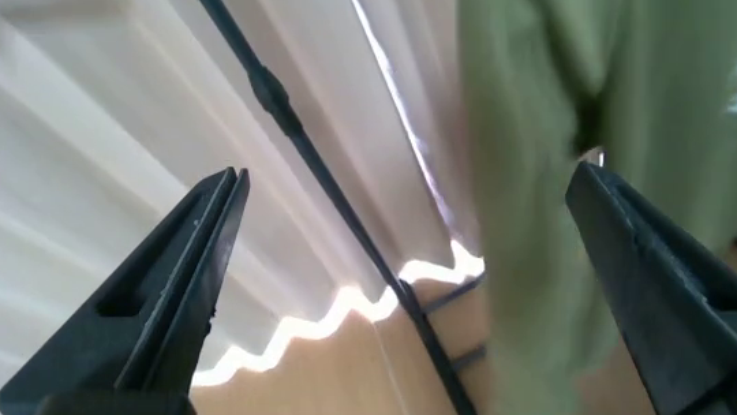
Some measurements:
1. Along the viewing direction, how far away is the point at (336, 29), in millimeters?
about 676 millimeters
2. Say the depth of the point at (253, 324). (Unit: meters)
about 1.19 meters
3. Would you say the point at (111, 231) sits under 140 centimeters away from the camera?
yes
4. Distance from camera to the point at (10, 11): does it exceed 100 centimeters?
no
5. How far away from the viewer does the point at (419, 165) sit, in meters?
about 0.92 meters
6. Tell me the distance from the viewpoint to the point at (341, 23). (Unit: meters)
about 0.67 meters
